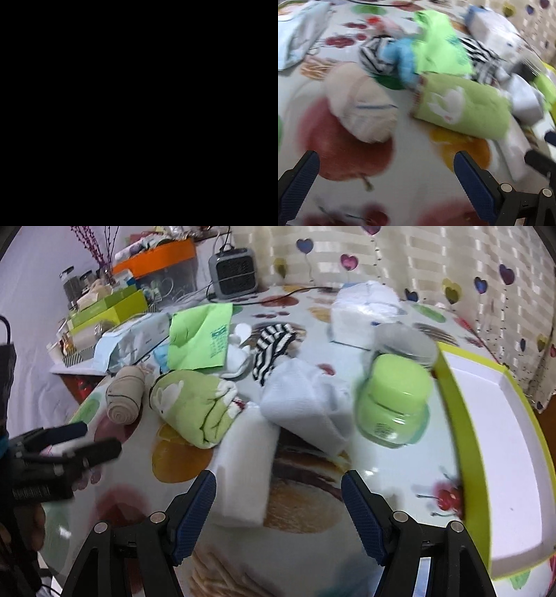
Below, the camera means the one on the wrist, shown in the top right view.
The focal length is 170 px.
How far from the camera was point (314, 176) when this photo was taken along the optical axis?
0.093 metres

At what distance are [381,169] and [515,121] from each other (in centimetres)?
18.2

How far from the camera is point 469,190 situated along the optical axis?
0.092 m

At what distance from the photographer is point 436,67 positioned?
0.612 feet

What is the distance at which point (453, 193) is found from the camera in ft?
0.468

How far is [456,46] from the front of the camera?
0.197 meters

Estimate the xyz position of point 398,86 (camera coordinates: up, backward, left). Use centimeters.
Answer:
(3.3, -20.0, 2.3)

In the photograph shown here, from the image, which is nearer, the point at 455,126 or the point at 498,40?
the point at 455,126

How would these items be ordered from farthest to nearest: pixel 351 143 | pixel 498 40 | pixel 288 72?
pixel 498 40 > pixel 288 72 > pixel 351 143

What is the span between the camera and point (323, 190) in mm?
113

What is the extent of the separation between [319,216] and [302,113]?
0.344ft

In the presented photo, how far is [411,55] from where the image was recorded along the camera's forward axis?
6.67 inches

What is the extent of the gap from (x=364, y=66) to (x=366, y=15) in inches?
6.77

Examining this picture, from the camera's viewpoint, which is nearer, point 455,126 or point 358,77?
point 358,77

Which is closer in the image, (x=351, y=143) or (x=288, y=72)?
(x=351, y=143)

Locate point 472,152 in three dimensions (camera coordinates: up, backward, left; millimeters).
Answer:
(-43, -174, -62)

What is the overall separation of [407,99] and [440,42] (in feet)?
0.269

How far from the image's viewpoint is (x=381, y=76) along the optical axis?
0.203m

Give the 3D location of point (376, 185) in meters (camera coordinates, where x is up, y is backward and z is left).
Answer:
(-0.061, -0.130, 0.032)

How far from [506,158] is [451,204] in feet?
0.302

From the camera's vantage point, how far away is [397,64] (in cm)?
18.7

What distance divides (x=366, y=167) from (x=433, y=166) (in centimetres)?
6.2

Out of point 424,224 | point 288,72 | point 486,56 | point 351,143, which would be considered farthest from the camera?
point 486,56
